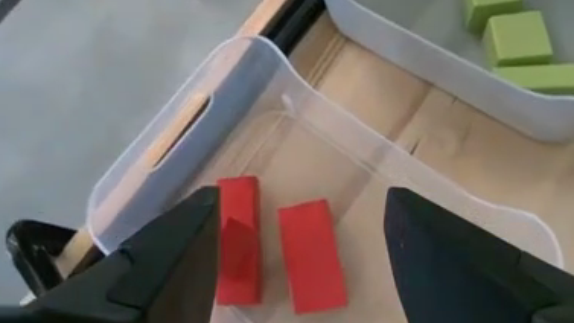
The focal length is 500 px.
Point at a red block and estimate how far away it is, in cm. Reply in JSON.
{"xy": [315, 275], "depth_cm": 27.9}
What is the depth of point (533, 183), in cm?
28.9
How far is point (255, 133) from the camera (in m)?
0.338
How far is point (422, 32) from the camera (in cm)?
33.5
